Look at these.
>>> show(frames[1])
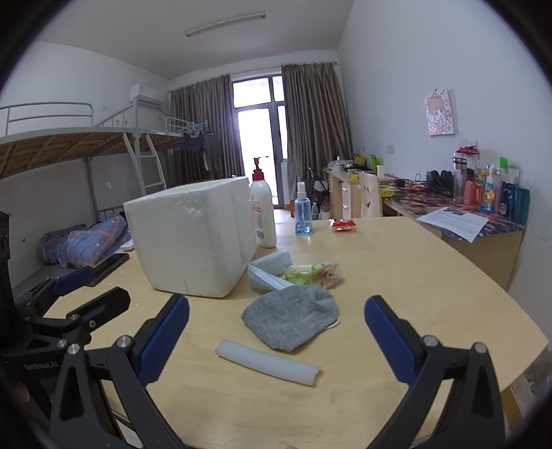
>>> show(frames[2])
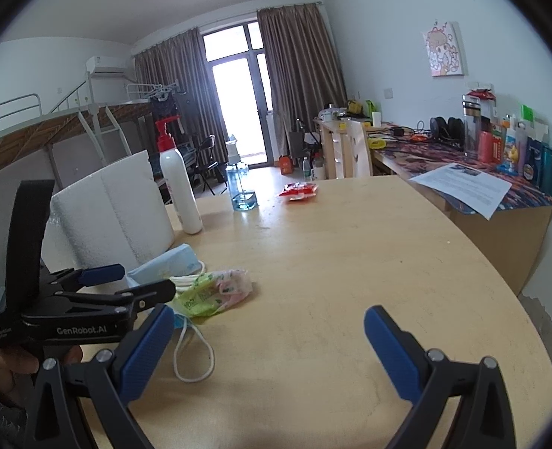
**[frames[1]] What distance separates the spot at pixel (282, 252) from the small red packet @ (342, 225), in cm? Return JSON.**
{"result_cm": 22.6}

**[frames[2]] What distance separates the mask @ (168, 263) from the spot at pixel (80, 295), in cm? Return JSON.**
{"result_cm": 13.6}

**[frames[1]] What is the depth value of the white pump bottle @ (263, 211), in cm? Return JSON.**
{"result_cm": 44.1}

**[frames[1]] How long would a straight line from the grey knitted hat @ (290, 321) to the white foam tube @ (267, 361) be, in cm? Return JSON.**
{"result_cm": 5.6}

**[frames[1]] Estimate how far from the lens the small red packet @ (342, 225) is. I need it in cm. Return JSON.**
{"result_cm": 51.1}

